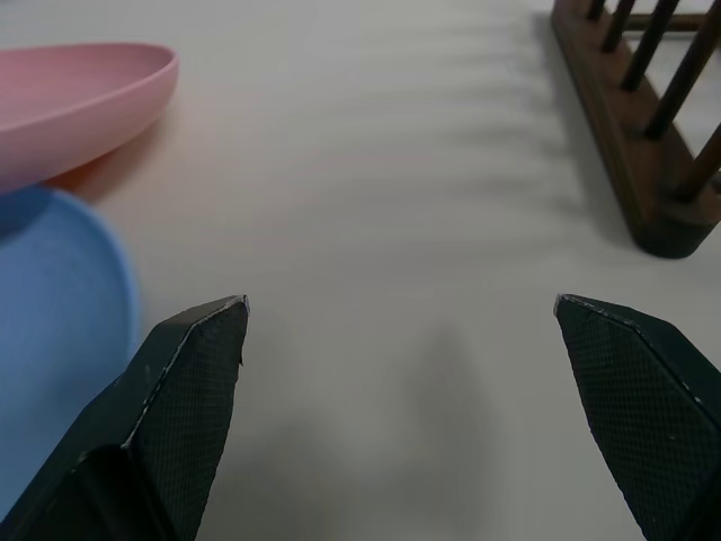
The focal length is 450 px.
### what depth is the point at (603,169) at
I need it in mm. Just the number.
190

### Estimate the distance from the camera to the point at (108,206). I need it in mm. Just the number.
182

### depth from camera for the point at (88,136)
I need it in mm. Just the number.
159

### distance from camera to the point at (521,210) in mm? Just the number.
175

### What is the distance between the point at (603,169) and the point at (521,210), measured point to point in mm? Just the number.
48

